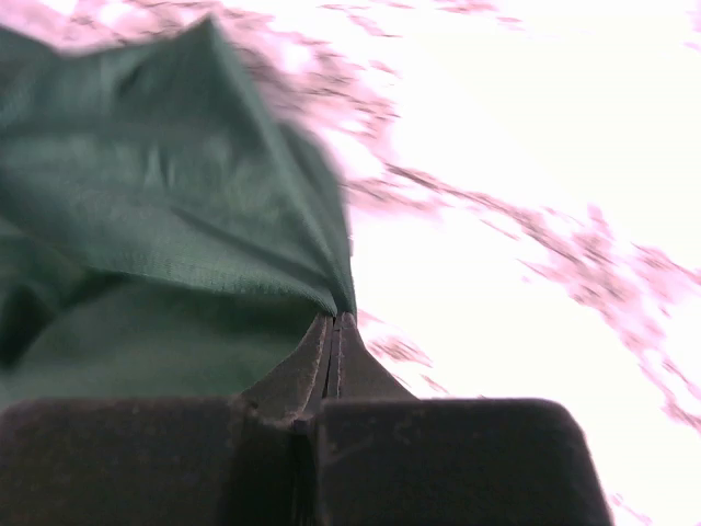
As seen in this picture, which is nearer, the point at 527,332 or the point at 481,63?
the point at 481,63

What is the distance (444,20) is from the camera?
22.2 centimetres

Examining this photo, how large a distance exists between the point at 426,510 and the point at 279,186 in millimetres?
214

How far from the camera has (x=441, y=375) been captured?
31.1 centimetres

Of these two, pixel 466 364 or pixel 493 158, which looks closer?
pixel 493 158

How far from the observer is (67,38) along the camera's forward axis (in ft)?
0.742

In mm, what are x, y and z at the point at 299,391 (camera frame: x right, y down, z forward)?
(-10, 24, 81)

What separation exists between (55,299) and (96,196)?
83 mm

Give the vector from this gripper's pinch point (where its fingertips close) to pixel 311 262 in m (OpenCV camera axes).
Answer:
(-0.016, -0.021, 0.079)

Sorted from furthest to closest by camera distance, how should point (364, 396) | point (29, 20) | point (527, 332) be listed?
point (527, 332) > point (29, 20) > point (364, 396)

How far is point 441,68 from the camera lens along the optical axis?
232 mm

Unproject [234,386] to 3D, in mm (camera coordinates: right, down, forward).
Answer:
(-74, 75, 267)

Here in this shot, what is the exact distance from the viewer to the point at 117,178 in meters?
0.236

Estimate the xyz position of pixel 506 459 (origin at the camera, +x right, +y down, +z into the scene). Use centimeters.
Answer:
(1.1, 1.4, 3.1)

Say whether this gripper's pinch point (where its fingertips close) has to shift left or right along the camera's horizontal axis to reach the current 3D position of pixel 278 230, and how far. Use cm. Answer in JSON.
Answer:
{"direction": "left", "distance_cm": 3.4}

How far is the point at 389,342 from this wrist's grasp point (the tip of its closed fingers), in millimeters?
157

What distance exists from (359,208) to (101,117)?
6.00 inches

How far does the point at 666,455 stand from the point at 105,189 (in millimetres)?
446

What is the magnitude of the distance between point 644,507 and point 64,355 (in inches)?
18.48

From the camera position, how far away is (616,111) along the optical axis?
0.240 m

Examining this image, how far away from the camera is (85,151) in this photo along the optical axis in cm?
23.5

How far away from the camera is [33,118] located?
23.4 cm

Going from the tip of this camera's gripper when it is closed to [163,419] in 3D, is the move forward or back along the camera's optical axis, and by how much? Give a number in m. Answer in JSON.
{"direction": "back", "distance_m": 0.116}

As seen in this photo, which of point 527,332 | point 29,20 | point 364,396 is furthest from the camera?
point 527,332

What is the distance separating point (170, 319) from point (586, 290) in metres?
0.269

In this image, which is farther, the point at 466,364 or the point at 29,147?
the point at 466,364

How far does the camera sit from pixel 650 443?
33.6 centimetres
